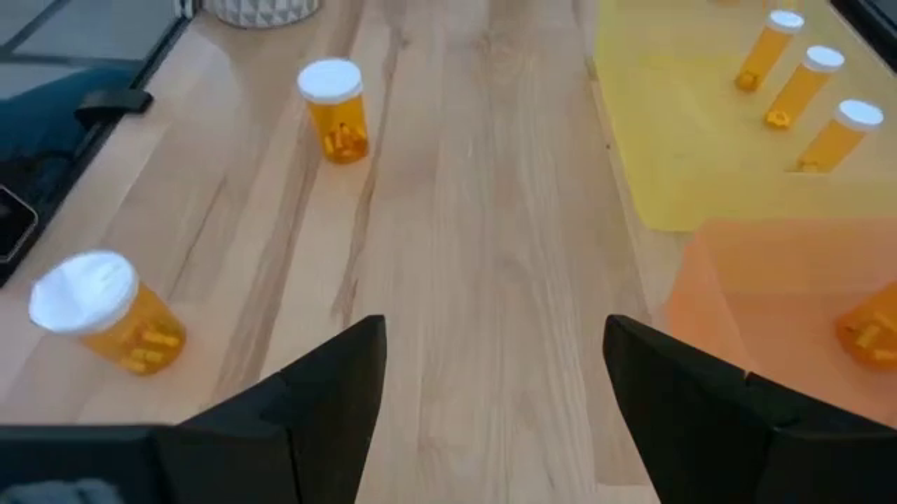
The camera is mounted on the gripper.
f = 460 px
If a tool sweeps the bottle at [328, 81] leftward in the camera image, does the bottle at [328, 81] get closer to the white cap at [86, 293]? Yes
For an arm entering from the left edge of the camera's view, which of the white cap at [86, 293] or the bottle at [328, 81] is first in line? The white cap
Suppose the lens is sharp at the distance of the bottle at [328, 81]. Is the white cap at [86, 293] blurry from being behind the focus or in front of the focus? In front of the focus
